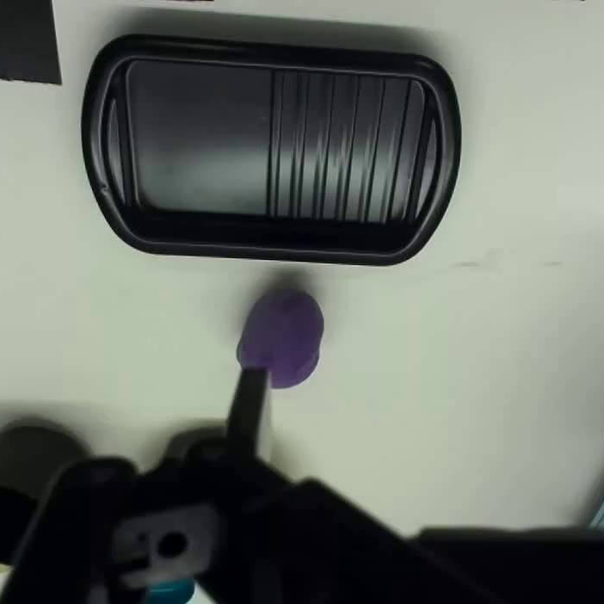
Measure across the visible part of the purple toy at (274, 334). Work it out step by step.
Real size ≈ 6.2 cm
Opposite edges: (244, 325), (318, 348)
Size in pixels = √((318 - 244)² + (348 - 325)²) = 77 px
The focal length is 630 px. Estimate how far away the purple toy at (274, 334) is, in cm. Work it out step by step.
Distance from the camera = focal length · real size / size in pixels = 630 · 6.2 / 77 = 50.7 cm
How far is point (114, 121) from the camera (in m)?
0.426
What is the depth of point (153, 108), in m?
0.433
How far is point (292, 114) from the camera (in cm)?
43.6
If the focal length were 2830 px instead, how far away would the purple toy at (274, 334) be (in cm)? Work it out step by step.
Distance from the camera = focal length · real size / size in pixels = 2830 · 6.2 / 77 = 227.9 cm
